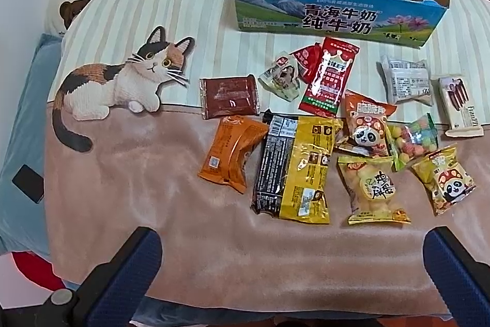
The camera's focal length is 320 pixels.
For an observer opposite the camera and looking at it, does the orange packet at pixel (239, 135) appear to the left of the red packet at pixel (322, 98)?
no
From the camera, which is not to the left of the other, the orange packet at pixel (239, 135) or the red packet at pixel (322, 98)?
the red packet
